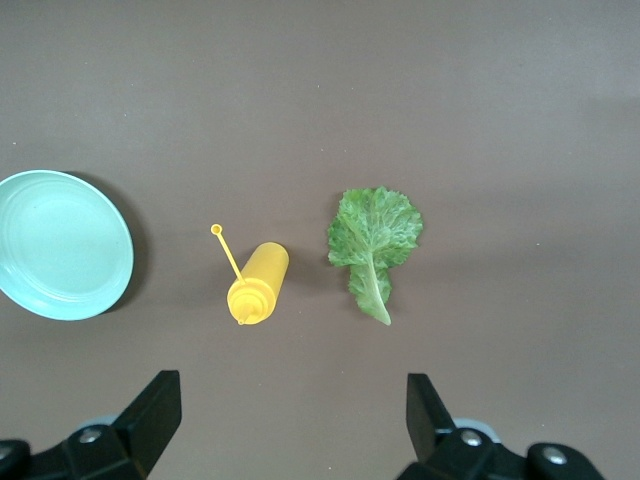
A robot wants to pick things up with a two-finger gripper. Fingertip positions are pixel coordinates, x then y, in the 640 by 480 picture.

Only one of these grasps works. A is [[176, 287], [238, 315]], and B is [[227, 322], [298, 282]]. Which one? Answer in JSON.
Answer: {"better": "B", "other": "finger_hits_object"}

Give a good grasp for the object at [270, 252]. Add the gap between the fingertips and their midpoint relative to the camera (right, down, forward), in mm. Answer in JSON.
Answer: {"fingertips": [[219, 310], [286, 267]], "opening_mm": 83, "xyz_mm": [-70, 48, 387]}

